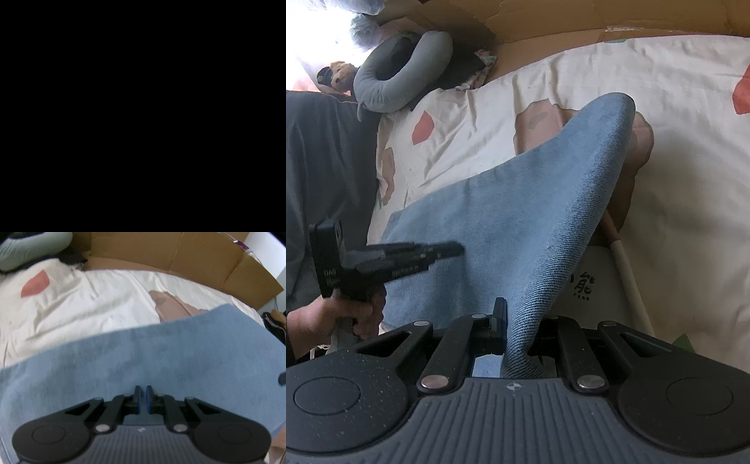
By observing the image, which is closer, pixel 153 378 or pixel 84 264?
pixel 153 378

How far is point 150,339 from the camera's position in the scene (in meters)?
0.201

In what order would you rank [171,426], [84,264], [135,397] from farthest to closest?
[84,264], [135,397], [171,426]

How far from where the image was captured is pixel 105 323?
0.726 feet

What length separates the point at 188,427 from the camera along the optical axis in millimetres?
60

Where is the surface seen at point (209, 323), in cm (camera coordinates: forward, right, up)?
(23.6, 13.4, 6.8)

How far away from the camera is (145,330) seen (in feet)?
0.673

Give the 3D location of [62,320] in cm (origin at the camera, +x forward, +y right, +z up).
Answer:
(20.1, -14.3, 6.8)

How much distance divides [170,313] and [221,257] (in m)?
0.325

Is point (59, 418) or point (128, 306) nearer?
point (59, 418)

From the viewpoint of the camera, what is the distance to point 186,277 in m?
0.402

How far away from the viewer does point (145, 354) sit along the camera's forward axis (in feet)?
0.618

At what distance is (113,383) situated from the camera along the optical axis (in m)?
0.159

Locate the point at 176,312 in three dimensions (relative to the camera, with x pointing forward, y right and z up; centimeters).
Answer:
(27.0, 7.3, 9.9)

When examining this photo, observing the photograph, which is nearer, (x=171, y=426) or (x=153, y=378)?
(x=171, y=426)

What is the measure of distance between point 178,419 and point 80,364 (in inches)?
5.17

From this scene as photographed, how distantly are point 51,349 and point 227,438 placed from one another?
0.635 feet

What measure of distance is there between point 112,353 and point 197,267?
0.429 metres

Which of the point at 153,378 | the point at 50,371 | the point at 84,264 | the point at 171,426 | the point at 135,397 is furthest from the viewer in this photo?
the point at 84,264

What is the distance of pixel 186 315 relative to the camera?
0.896 feet

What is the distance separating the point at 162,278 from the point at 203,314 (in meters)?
0.165

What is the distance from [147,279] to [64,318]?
222 mm

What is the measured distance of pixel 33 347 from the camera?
0.549ft
